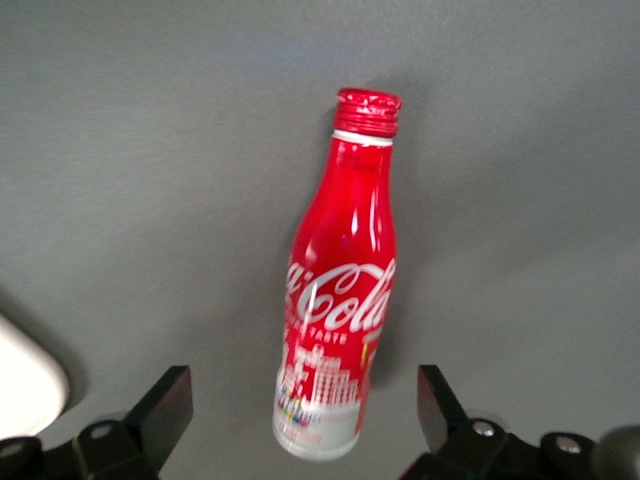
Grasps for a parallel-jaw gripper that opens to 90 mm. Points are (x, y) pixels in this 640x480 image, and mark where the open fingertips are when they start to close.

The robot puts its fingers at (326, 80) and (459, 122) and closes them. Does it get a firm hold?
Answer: No

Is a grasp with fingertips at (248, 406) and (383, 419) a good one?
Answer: No

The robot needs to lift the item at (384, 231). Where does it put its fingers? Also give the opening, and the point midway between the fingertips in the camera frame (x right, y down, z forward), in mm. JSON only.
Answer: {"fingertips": [[265, 271], [403, 285]], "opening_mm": 69, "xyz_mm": [5, 19, 192]}

